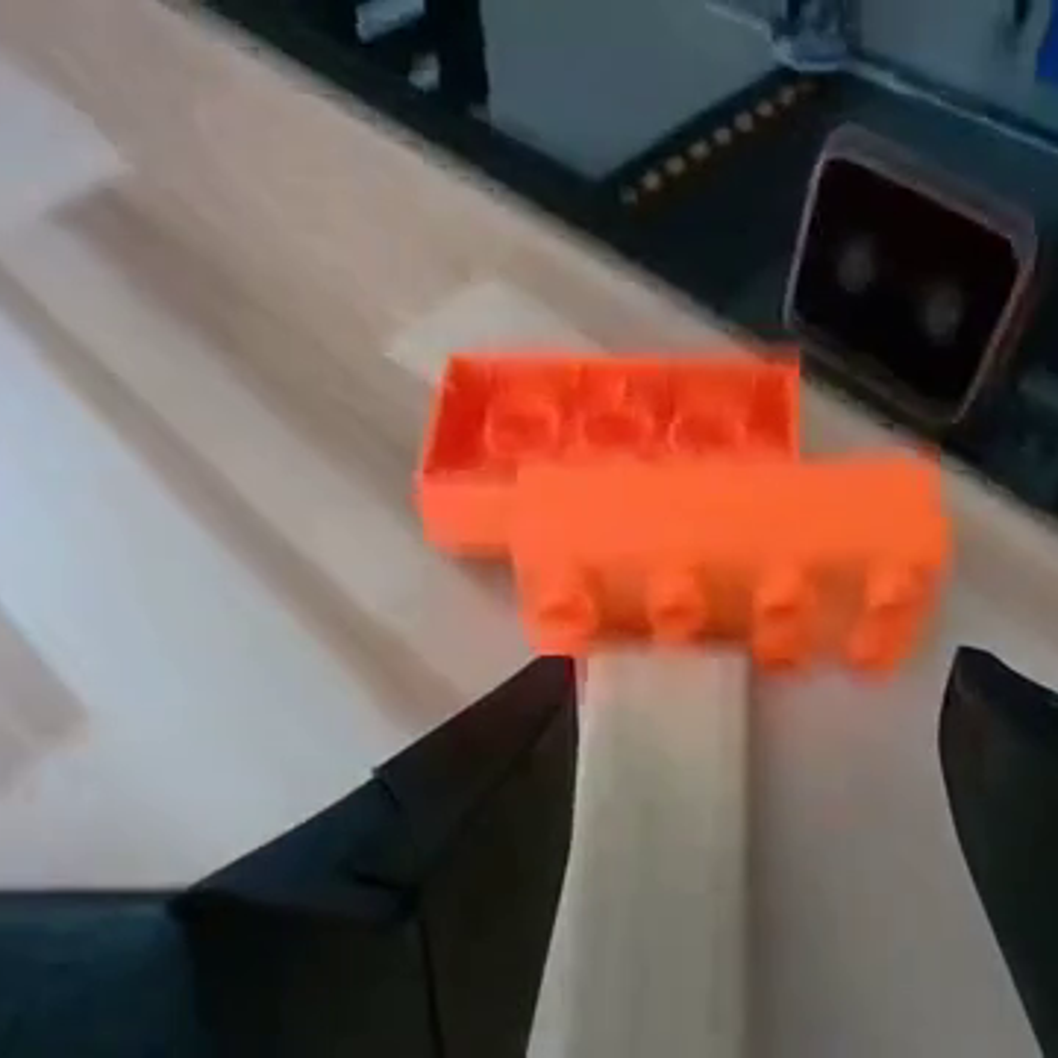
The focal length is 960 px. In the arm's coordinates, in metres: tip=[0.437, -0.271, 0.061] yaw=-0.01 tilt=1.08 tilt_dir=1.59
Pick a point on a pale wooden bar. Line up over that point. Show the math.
Pale wooden bar: pixel (656, 853)
Spot straight below the gripper: (751, 861)
Offset right in the image ≈ -0.014 m
Offset up in the image ≈ 0.001 m
Image right, in the arm's axes = (cos(yaw), sin(yaw)) = (cos(-0.01), sin(-0.01)) = (1.000, -0.010)
Image up, in the arm's axes = (-sin(yaw), cos(yaw)) = (0.010, 1.000)
Move = offset right × image right + offset up × image up = -0.014 × (1.000, -0.010) + 0.001 × (0.010, 1.000) = (-0.014, 0.001) m
Goal = tip + move = (0.437, -0.271) + (-0.014, 0.001) = (0.423, -0.270) m
Distance to move = √((-0.014)² + 0.001²) = 0.014 m
Lined up before moving (within 0.02 m)? 0.014 < 0.02, so yes
